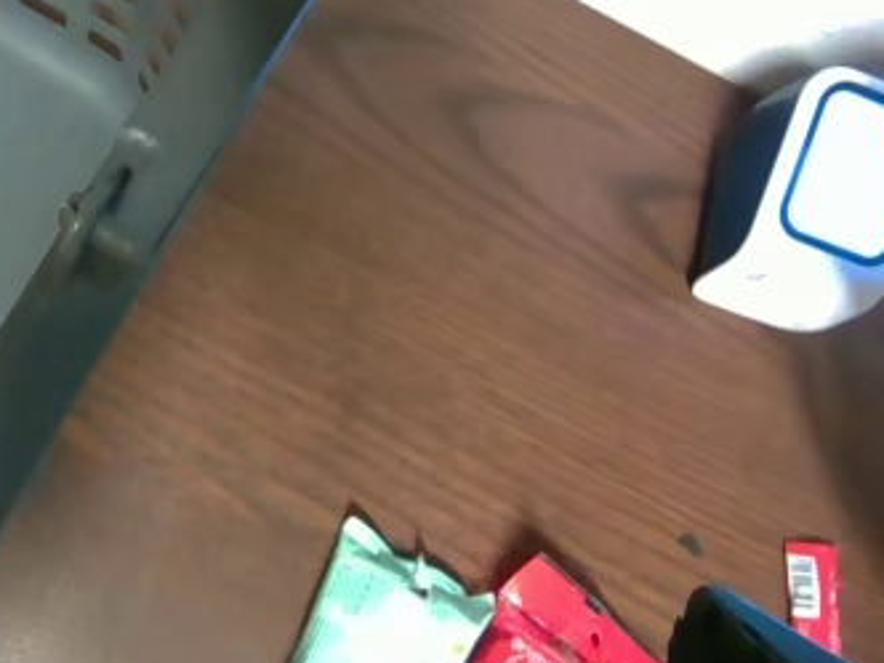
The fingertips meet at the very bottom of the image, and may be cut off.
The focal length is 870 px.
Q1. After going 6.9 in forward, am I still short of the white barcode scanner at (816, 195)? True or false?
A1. True.

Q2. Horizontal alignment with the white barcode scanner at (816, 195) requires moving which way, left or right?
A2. right

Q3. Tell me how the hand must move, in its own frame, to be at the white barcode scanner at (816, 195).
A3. Right 10.2 in, then down 2.4 in, then forward 14.2 in.

